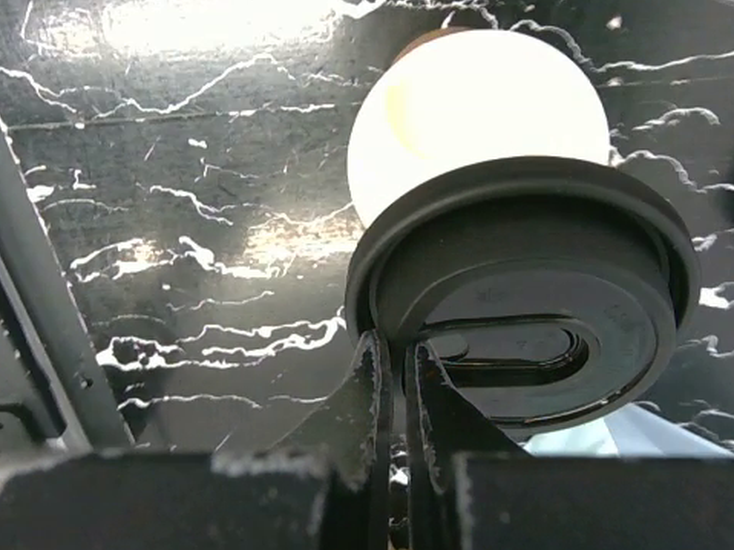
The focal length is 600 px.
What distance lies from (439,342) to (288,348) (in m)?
0.23

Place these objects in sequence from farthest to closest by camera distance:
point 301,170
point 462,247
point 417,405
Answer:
point 301,170, point 462,247, point 417,405

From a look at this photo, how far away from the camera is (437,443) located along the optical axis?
0.08 m

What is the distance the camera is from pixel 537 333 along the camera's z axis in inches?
5.39

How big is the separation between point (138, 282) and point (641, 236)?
0.919ft

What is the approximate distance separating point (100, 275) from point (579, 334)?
279mm

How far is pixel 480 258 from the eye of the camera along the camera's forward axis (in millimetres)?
120

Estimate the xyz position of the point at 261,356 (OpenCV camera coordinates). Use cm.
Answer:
(-6.2, 4.8, 36.1)

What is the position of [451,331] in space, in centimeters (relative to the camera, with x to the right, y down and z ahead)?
(1.9, 1.3, 13.4)

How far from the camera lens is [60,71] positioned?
0.28m

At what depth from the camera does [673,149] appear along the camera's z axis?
0.29 metres

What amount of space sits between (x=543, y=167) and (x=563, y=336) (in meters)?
0.04

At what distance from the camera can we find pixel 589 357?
5.50 inches

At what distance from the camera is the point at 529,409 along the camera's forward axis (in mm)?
158

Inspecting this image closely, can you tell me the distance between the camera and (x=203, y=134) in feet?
0.96

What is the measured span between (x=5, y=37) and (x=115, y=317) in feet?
0.50

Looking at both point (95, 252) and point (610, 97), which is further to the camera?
point (95, 252)

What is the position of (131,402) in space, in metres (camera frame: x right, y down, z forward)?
(-0.146, 0.079, 0.382)

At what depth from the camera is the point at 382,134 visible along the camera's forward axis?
19.5 centimetres

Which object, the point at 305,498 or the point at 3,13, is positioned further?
the point at 3,13

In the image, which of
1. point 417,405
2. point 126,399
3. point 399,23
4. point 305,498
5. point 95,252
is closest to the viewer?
point 305,498

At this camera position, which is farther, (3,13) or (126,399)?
(126,399)

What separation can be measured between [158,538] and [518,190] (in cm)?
10.1
